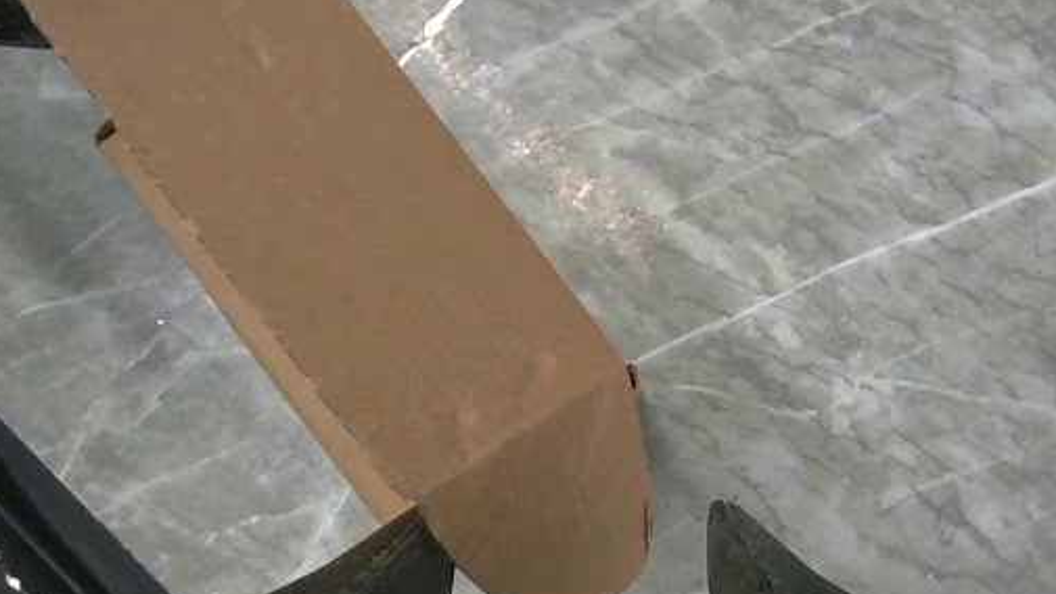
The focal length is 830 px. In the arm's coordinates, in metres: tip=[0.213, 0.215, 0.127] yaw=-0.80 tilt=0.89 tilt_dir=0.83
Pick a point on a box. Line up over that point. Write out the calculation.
Box: at (467, 394)
Going straight down, the gripper lands at: (575, 521)
Gap right in the image: about -0.017 m
Gap up in the image: about 0.023 m
Image right, in the arm's axes = (cos(yaw), sin(yaw)) = (cos(-0.80), sin(-0.80)) = (0.697, -0.717)
Image up, in the arm's axes = (-sin(yaw), cos(yaw)) = (0.717, 0.697)
Move = gap right * image right + gap up * image up = -0.017 * (0.697, -0.717) + 0.023 * (0.717, 0.697) = (0.005, 0.028) m
New position = tip + move = (0.213, 0.215) + (0.005, 0.028) = (0.218, 0.243) m
Length of the move = sqrt(0.005^2 + 0.028^2) = 0.028 m
Lined up to begin with (within 0.02 m)? 0.028 >= 0.02, so no
